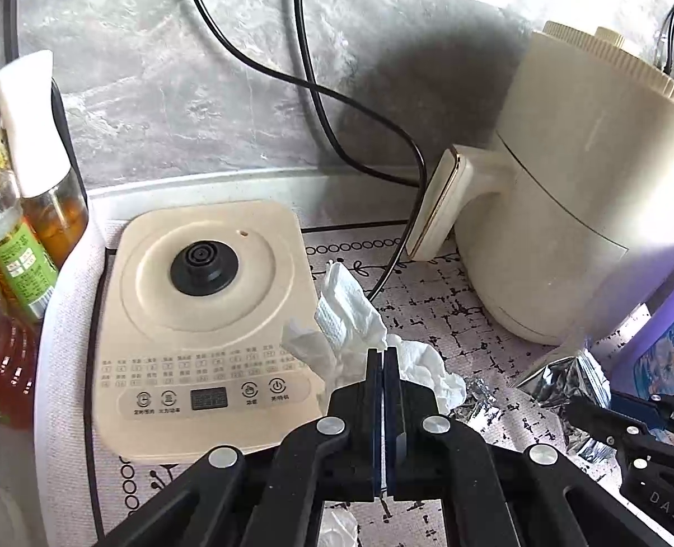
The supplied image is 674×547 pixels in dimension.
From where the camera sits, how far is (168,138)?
0.265 m

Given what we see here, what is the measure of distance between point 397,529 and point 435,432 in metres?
0.158

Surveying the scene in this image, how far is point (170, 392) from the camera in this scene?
7.52 inches

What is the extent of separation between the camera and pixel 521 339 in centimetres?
28.5

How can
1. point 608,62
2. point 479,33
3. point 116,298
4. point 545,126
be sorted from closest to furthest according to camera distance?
1. point 608,62
2. point 545,126
3. point 116,298
4. point 479,33

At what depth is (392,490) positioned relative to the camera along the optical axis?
67 millimetres

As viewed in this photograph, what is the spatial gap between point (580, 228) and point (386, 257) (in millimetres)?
186

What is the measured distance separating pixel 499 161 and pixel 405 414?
0.729 feet

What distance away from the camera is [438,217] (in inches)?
10.47

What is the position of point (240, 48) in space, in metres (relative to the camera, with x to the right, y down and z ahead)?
(-0.083, -0.178, 0.226)

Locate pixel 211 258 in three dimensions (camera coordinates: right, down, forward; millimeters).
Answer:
(-95, -11, 248)

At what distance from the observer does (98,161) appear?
0.832 feet

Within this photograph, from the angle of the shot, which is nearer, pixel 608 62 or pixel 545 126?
pixel 608 62

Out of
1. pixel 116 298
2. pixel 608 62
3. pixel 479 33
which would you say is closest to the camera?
pixel 608 62

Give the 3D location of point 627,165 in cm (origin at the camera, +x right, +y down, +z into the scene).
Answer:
(17.5, -6.7, 14.6)

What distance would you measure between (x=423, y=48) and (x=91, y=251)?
0.349 metres

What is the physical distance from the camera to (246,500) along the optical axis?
2.54 inches

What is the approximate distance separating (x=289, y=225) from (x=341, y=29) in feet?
0.585

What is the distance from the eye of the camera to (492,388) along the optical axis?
24.6 cm

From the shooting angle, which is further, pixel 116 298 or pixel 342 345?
pixel 116 298

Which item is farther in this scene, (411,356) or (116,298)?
(116,298)

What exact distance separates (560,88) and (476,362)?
0.225m

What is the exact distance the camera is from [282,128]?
0.293m
